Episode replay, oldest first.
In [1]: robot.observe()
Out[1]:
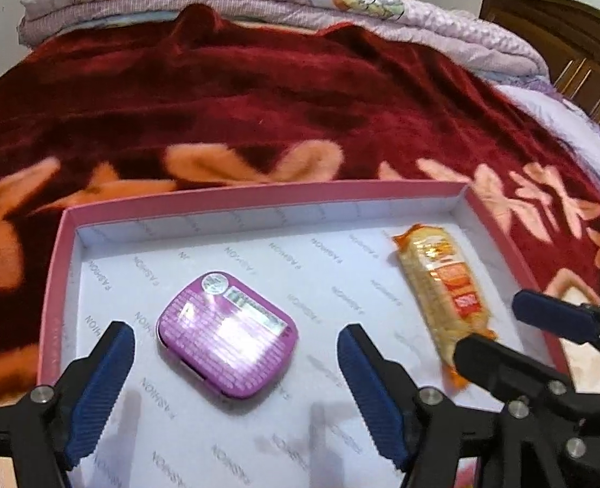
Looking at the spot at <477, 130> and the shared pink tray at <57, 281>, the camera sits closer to the shared pink tray at <57, 281>.
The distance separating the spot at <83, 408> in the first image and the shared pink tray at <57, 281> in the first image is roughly 9cm.
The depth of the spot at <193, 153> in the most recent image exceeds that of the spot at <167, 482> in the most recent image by 13cm.
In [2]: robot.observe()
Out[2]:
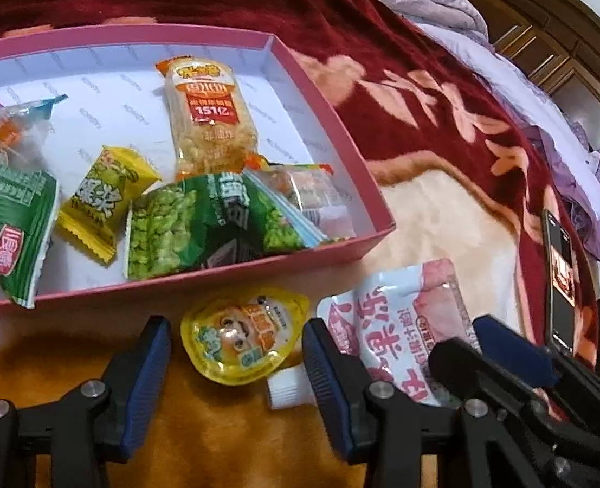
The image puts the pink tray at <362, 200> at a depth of 17cm.
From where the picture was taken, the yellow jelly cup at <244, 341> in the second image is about 11cm away.
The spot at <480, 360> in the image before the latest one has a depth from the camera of 11cm.
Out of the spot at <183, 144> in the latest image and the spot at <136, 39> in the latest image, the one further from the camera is the spot at <136, 39> in the latest image.
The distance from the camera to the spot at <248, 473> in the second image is 10cm.
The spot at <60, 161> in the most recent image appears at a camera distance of 13cm.
